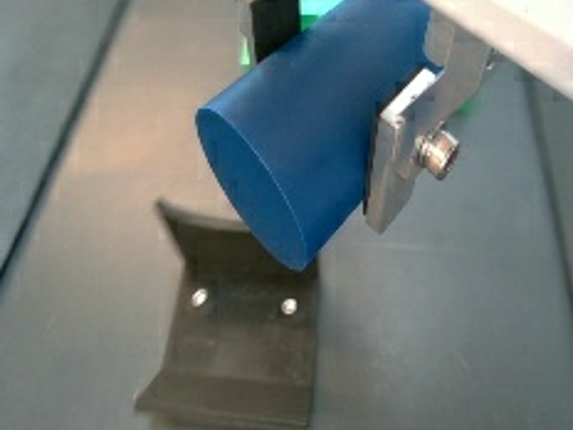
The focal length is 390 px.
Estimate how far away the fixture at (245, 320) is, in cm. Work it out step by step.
True size ≈ 11.7 cm
Opposite edges: (173, 312), (313, 328)
Size in the image = sqrt((313 - 173)^2 + (328 - 312)^2) = 141 px
Distance from the camera = focal length * true size / size in the image = 390 * 11.7 / 141 = 32.4 cm
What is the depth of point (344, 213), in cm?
12.7
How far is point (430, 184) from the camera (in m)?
0.37
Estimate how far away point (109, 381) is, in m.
0.31
